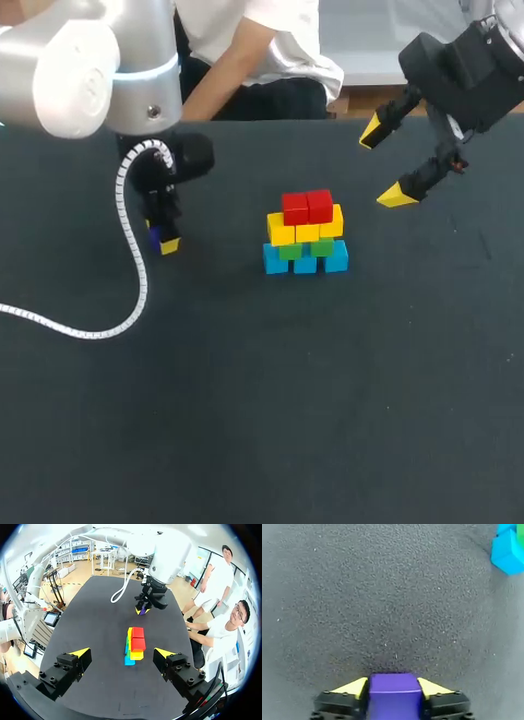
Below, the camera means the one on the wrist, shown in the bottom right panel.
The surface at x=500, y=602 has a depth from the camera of 11.7 centimetres.
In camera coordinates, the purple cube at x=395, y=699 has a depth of 8.5 centimetres.
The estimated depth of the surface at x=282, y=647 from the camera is 9.8 centimetres.
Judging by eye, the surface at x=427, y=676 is 11.2 centimetres from the camera.
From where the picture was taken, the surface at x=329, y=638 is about 10.3 centimetres away.
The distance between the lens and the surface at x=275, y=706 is 9.8 centimetres.
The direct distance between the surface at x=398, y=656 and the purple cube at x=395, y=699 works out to 3.3 centimetres.
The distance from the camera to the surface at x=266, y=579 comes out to 9.3 centimetres.
